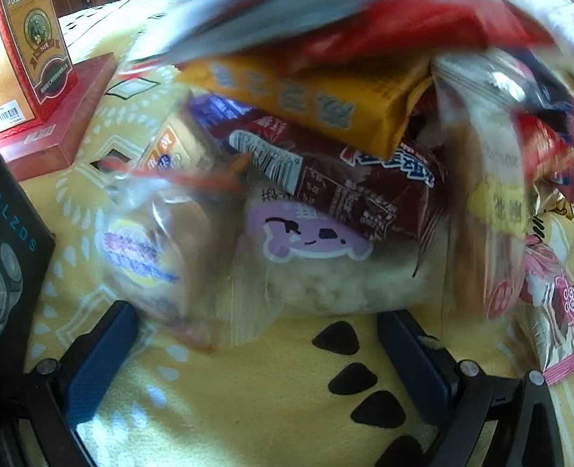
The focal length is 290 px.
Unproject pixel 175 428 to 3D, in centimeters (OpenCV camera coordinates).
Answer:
(-3.1, 5.9, 6.6)

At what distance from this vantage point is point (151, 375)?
76mm

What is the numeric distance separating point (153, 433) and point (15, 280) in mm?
79

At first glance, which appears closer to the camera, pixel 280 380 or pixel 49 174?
pixel 280 380

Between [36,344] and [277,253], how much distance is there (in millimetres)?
102

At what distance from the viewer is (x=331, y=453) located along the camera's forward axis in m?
0.066

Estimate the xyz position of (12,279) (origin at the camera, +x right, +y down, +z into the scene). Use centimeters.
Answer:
(-10.5, 1.9, 7.1)

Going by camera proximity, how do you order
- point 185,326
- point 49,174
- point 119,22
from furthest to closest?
point 119,22 > point 49,174 > point 185,326

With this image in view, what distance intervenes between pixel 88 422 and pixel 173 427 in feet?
0.102

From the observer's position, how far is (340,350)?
0.089 metres

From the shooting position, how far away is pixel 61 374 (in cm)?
5.0

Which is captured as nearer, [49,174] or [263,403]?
[263,403]

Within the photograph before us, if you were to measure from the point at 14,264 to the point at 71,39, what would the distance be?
516 millimetres

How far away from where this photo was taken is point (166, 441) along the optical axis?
0.063 m

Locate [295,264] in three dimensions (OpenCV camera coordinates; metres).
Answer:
(0.003, 0.009, 0.086)

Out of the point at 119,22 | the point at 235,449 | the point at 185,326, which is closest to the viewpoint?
the point at 235,449

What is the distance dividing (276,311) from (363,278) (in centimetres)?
3.1

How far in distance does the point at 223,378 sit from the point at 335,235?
0.181 ft

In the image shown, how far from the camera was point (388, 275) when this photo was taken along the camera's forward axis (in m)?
0.085

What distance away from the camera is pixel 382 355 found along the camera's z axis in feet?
0.291

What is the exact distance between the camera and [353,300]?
0.089m

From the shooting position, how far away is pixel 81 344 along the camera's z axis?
63 mm

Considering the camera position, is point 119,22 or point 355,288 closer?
point 355,288
